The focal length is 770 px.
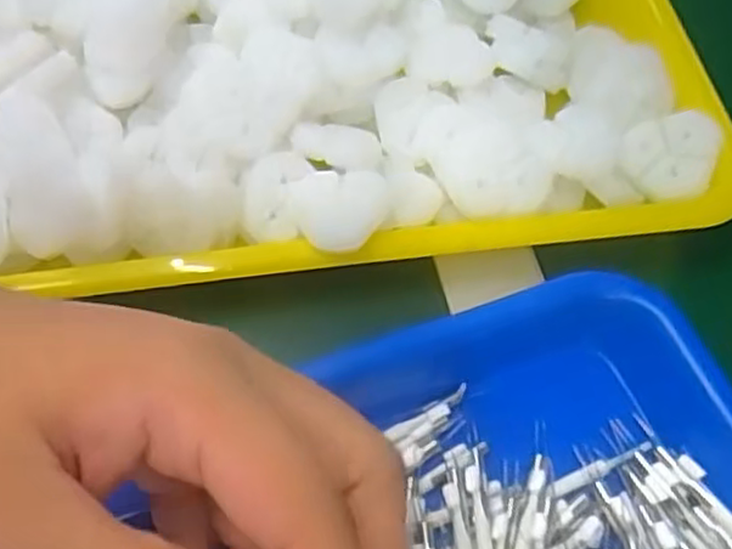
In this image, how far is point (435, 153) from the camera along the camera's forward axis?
11.94 inches

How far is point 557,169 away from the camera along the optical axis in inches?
11.83

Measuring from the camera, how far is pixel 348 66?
0.307m

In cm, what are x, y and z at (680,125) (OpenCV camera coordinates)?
(12.2, -5.9, 31.3)

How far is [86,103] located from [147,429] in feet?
0.581

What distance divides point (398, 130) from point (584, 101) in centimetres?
7.5

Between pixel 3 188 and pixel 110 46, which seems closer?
pixel 3 188

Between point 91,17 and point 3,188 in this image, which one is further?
point 91,17

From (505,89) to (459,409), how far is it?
0.136 m

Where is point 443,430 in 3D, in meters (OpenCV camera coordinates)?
(0.026, 0.053, 0.270)

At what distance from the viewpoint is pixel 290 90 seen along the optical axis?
0.297m

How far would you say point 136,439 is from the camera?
0.526ft

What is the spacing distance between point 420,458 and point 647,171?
0.148m

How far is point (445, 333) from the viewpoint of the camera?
270 millimetres

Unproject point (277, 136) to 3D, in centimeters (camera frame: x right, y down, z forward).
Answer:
(-3.5, -5.4, 29.7)

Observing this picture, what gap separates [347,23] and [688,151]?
14.2 cm

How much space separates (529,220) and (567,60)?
0.084 meters

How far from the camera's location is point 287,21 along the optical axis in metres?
0.300

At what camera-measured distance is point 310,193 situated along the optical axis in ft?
0.962

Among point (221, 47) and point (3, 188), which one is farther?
point (221, 47)

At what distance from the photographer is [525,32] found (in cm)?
32.4
